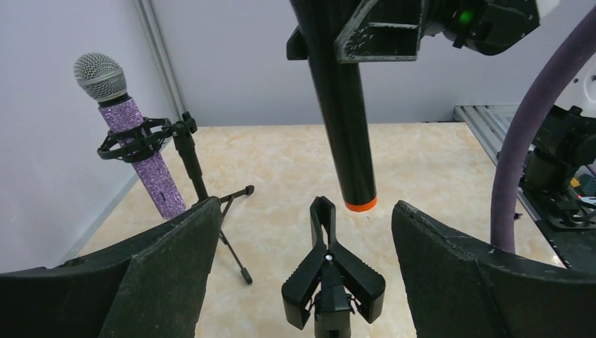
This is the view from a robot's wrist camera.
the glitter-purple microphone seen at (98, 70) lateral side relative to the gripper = left
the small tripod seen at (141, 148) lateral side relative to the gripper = left
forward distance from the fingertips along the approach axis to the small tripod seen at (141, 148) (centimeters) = 18.3
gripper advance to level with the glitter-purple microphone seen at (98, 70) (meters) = 0.224
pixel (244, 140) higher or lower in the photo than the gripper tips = higher
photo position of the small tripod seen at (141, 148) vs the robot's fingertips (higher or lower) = higher
